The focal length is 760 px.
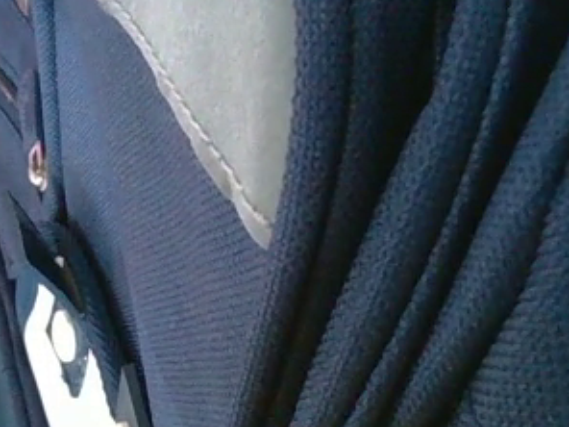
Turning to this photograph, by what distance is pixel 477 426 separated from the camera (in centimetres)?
7.0

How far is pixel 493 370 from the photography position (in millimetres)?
68

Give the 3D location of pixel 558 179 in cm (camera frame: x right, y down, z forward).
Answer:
(2.3, -0.3, 6.3)

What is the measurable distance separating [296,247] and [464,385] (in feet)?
0.069

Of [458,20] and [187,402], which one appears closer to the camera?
[458,20]

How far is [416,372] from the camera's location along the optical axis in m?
0.073

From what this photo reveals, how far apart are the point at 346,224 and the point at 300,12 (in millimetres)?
21

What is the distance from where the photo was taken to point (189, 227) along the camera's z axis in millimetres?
103

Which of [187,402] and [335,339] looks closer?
[335,339]

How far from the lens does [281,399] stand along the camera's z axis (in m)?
0.083

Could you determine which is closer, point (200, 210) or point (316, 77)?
point (316, 77)

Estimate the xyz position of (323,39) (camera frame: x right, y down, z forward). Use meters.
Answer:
(0.004, -0.016, 0.072)

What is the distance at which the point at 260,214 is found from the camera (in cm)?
8.5

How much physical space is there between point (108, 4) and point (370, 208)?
0.062 m

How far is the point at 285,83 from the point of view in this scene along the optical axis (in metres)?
0.079

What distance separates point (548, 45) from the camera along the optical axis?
2.57 inches

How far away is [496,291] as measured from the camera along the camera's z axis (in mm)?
66

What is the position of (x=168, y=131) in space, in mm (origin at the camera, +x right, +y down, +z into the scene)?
(-16, -11, 105)
